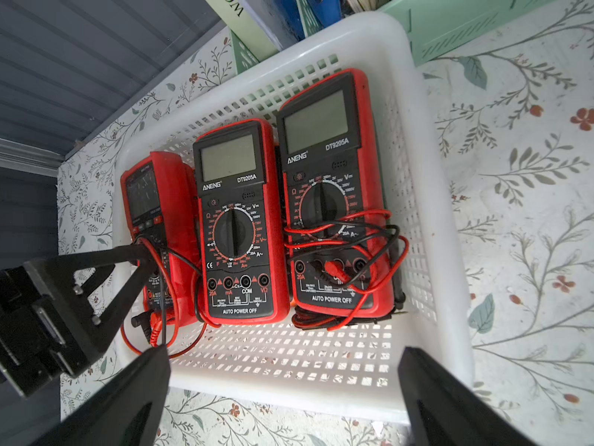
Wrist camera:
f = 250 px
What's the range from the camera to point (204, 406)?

359mm

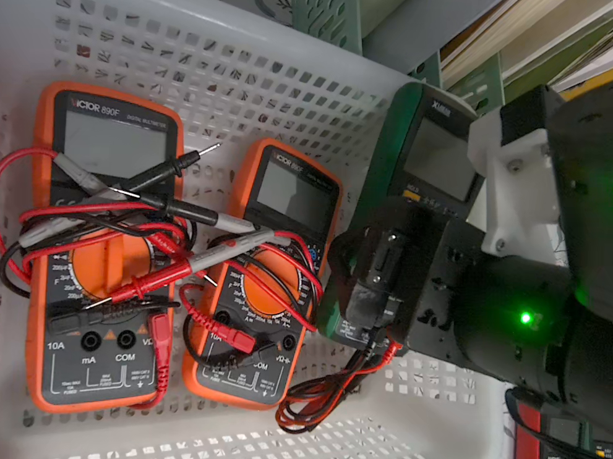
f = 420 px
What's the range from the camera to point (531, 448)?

439mm

